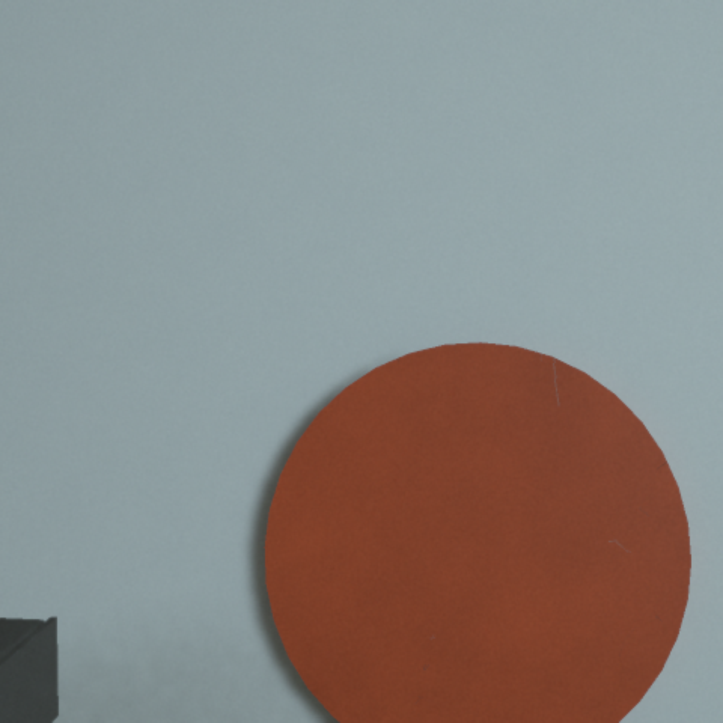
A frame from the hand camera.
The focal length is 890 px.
Align with point (127, 359): left or right? Left.
How far above or below the gripper's pointing line does point (127, 359) sit in the in-hand camera? Up: 3.3cm.
What lateral offset separates the coaster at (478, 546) from the gripper's fingertips? Right: 0.5cm.
How far is it, along the gripper's heading, from the fingertips to the coaster? 9.1cm.
